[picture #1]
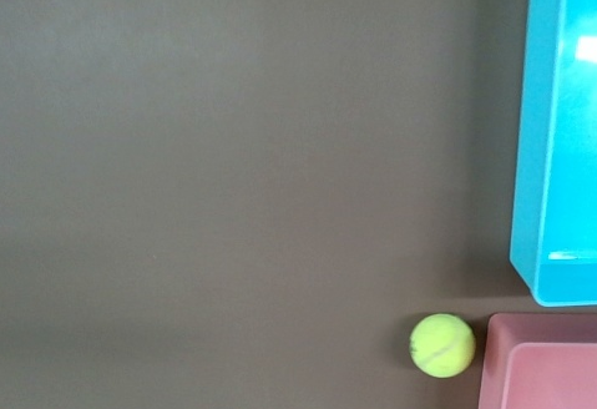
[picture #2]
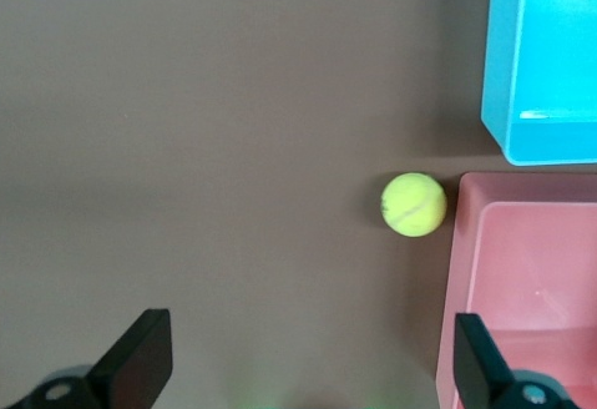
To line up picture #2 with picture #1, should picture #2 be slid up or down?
Down.
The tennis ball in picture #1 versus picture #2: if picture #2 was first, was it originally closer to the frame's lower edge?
No.
